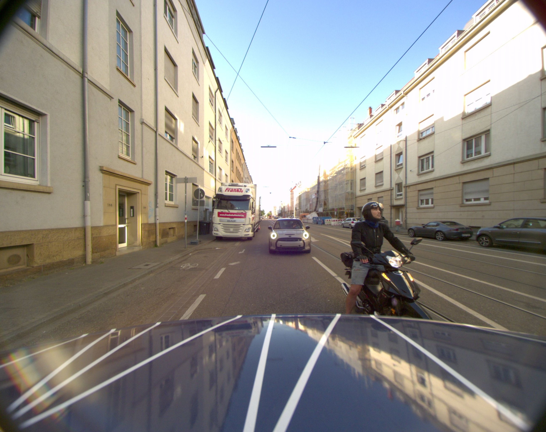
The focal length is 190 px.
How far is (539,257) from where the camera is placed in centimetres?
777

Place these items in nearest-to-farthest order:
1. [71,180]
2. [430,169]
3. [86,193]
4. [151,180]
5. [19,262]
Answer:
[19,262]
[71,180]
[86,193]
[151,180]
[430,169]

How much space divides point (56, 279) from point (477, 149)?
74.2ft

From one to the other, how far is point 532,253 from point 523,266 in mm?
4162

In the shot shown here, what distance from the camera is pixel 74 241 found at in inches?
206

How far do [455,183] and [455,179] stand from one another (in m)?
0.33

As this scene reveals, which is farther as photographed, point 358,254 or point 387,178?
point 387,178

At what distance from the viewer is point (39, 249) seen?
14.5ft

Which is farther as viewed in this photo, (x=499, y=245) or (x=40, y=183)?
(x=499, y=245)

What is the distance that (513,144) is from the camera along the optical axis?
11.4m

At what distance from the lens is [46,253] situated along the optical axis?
457 cm

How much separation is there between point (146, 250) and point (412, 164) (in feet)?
76.5

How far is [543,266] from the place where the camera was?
6393 mm

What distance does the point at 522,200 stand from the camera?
432 inches

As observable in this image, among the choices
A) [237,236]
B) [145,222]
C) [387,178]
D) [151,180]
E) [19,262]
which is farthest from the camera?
[387,178]

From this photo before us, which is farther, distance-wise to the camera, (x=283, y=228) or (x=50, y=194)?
(x=283, y=228)

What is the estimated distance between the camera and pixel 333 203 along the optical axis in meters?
36.3

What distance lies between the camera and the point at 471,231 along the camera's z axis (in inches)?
450

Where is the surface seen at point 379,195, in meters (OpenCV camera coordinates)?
(13.62, -2.92, 24.85)

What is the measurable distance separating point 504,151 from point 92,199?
21.0 metres

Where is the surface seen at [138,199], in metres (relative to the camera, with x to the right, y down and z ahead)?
(-5.60, -0.78, 7.89)

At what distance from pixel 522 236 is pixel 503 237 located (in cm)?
70

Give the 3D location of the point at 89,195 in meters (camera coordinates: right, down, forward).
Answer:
(-5.54, -0.69, 5.75)
